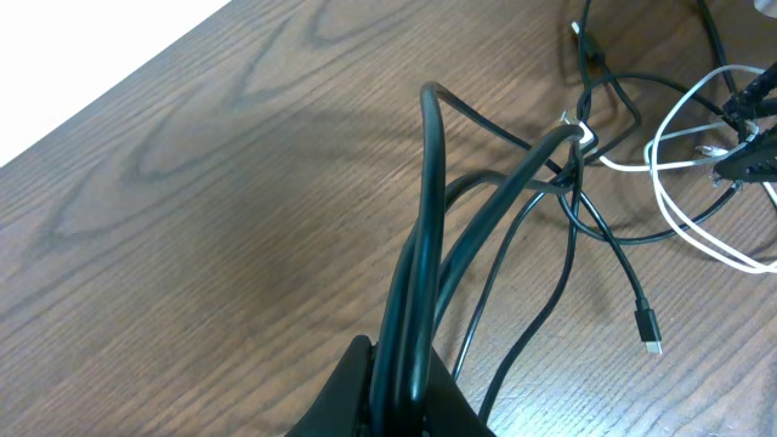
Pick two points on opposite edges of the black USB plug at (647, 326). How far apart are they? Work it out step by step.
True span: about 3.6 cm
Opposite edges: (641, 299), (654, 353)
Apparent span = sqrt((654 - 641)^2 + (353 - 299)^2) = 56 px
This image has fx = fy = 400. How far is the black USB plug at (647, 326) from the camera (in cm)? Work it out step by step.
Distance = focal length * true span / apparent span = 400 * 3.6 / 56 = 25.7 cm
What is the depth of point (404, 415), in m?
0.07
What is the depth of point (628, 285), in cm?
27.7
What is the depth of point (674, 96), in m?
0.32
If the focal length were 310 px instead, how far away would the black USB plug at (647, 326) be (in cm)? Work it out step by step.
Distance = focal length * true span / apparent span = 310 * 3.6 / 56 = 19.9 cm
